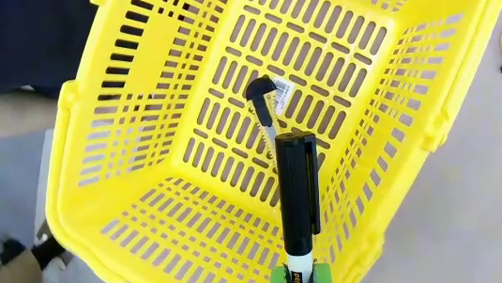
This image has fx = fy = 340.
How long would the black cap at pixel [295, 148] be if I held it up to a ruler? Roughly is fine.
5 cm

